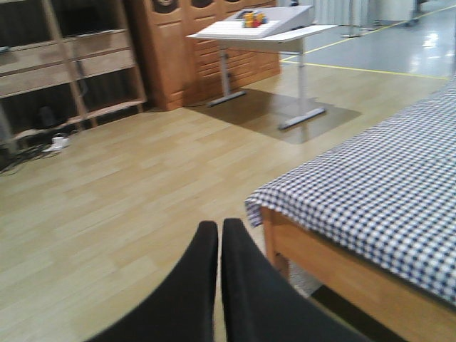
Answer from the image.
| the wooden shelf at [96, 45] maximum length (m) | 0.532 |
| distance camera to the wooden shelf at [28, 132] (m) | 2.955 |
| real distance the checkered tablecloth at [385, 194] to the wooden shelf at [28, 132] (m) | 2.893 |
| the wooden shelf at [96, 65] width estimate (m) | 0.154 |
